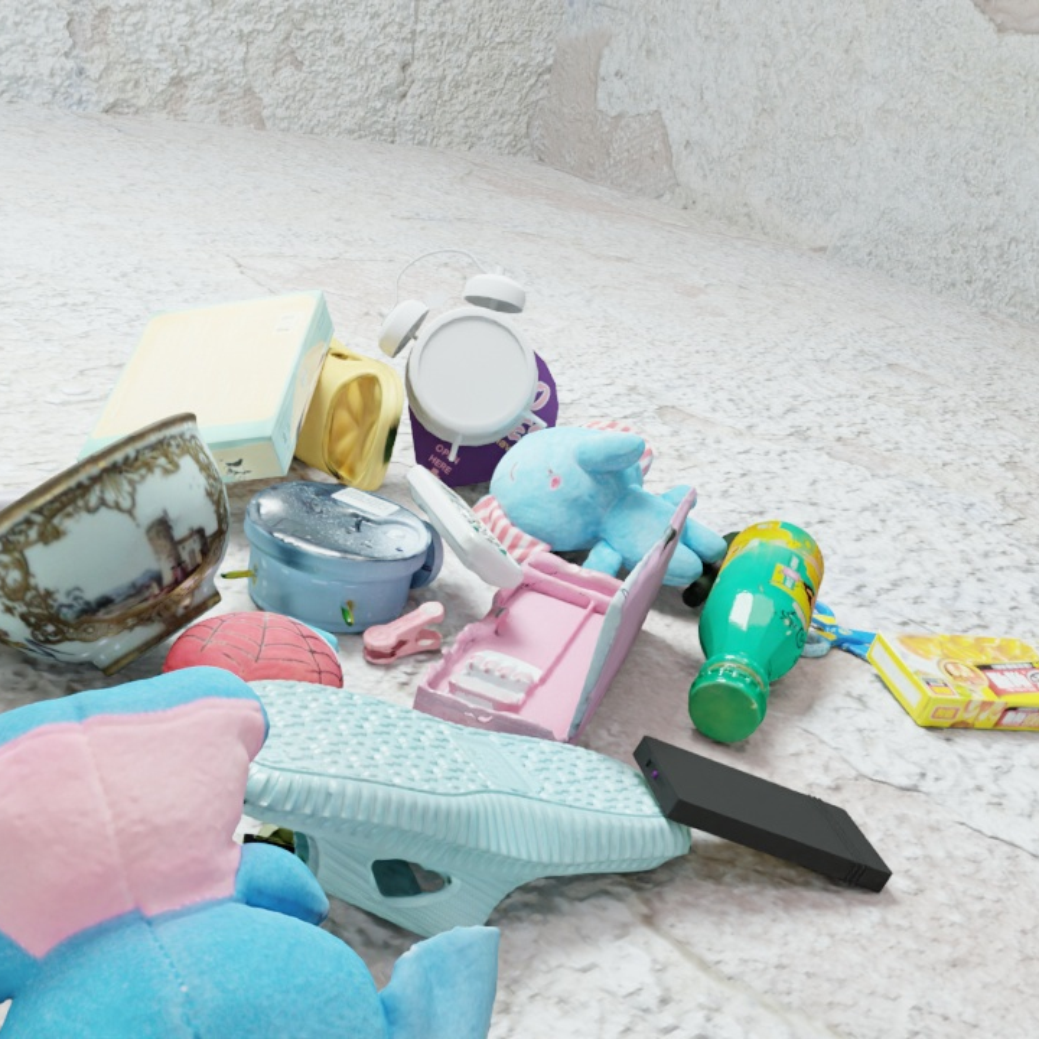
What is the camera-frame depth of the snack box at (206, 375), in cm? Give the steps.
Edge pixels: (81, 452), (322, 295)
Actual span across the view ≈ 20.9 cm
Span in the image = √((322 - 81)² + (452 - 295)²) = 288 px
Focal length ≈ 1320 px
Distance from the camera = focal length · actual span / span in the image = 1320 · 20.9 / 288 = 95.8 cm
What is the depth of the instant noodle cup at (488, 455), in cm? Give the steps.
Edge pixels: (415, 460), (558, 398)
Actual span across the view ≈ 13.2 cm
Span in the image = √((558 - 415)² + (460 - 398)²) = 156 px
Distance from the camera = focal length · actual span / span in the image = 1320 · 13.2 / 156 = 111.7 cm
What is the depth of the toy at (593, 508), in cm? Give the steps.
Edge pixels: (522, 439), (720, 559)
Actual span across the view ≈ 16.8 cm
Span in the image = √((720 - 522)² + (559 - 439)²) = 232 px
Distance from the camera = focal length · actual span / span in the image = 1320 · 16.8 / 232 = 95.6 cm
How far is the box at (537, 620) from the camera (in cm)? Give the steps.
Edge pixels: (415, 707), (692, 492)
Actual span across the view ≈ 20.9 cm
Span in the image = √((692 - 415)² + (707 - 492)²) = 351 px
Distance from the camera = focal length · actual span / span in the image = 1320 · 20.9 / 351 = 78.6 cm
